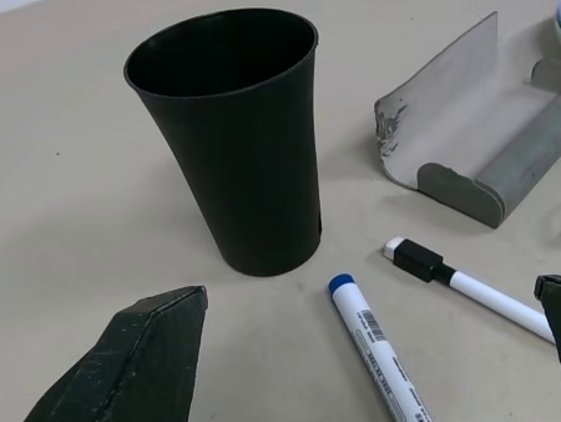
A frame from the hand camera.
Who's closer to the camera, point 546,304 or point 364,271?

point 546,304

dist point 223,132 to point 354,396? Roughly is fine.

12 cm

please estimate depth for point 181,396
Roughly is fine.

8 cm

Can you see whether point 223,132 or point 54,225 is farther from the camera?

point 54,225

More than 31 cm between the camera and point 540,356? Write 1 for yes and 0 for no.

0

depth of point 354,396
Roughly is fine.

19 cm

